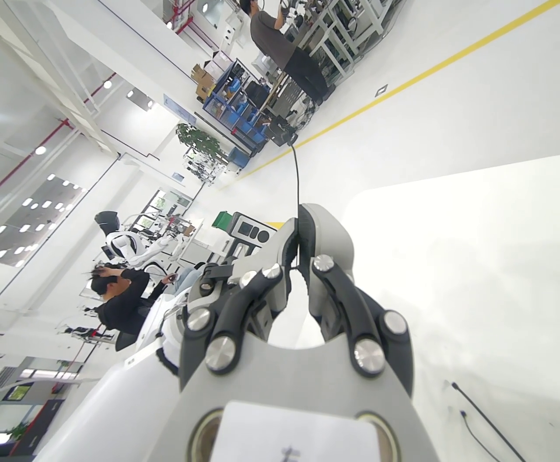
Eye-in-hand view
Question: Where along the depth axis is pixel [350, 107], counting from the camera? Tell me briefly.
Answer: I'd estimate 8.3ft.

Question: Which has the larger distance to the camera, pixel [148, 202] or pixel [443, 117]? Tell me briefly.
Answer: I think pixel [148, 202].

Question: camera to pixel [398, 330] longer than camera to pixel [173, 192]? Answer yes or no.
Answer: No

Question: Depth reading at pixel [401, 78]? Tell me briefly.
Answer: Maybe 6.6ft.

Question: Find the depth of pixel [239, 102]. Tell me briefly.
Answer: I'd estimate 14.5ft.

